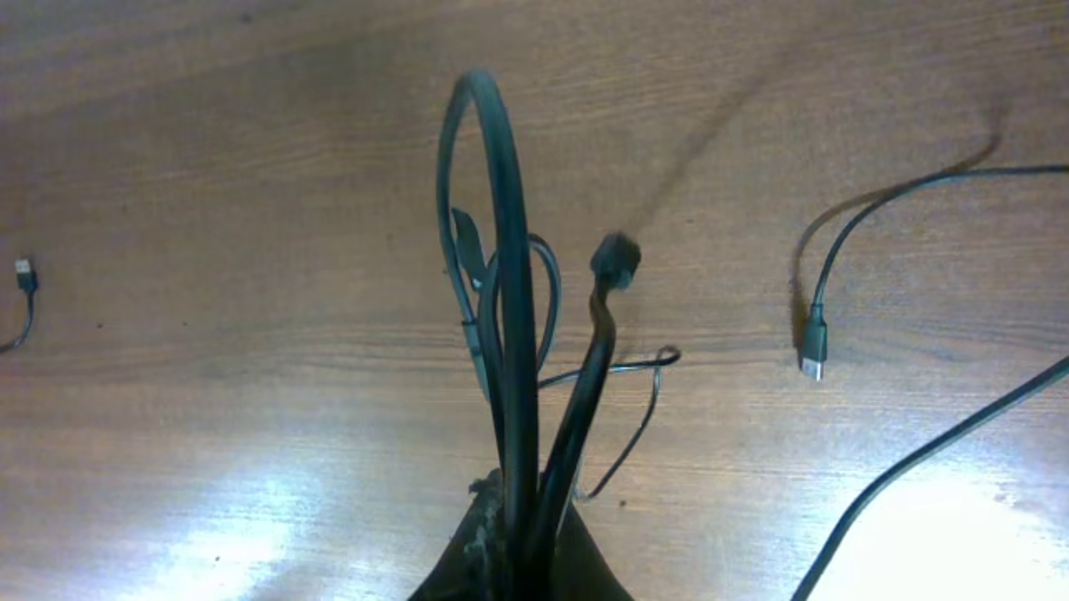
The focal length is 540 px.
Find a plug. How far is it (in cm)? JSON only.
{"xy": [618, 242], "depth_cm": 37.4}
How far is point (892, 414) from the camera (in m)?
0.336
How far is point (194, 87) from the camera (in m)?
0.479
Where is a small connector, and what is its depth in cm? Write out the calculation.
Pixel: (814, 343)
Edge pixels: (813, 306), (813, 376)
Size in the image = 376 - 306 = 70 px
Real size ≈ 4.5 cm
Depth = focal length · real size / size in the image = 540 · 4.5 / 70 = 34.7 cm
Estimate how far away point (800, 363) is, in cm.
34.9
